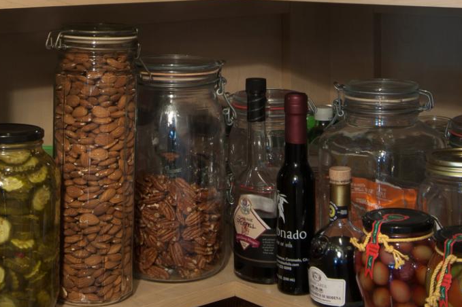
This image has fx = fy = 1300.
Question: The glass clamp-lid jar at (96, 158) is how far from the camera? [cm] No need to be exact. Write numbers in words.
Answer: One hundred forty-nine centimetres

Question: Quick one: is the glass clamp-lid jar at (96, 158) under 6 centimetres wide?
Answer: Nope

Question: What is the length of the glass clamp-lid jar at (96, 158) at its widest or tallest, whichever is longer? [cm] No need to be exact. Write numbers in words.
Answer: Thirty-two centimetres

